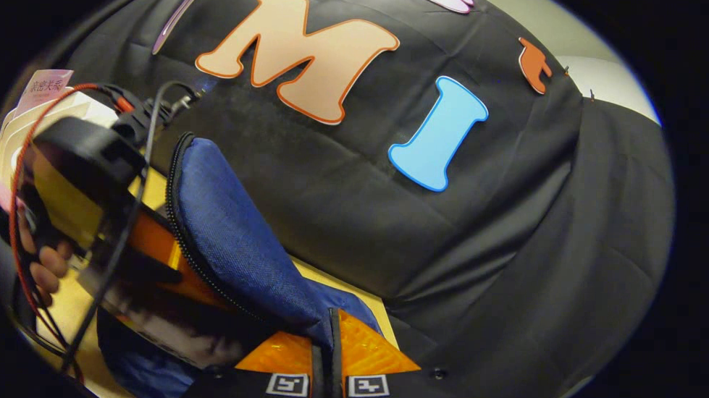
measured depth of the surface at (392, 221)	512 mm
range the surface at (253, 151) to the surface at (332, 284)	386 mm
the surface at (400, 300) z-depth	586 mm
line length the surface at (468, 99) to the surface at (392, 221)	388 mm
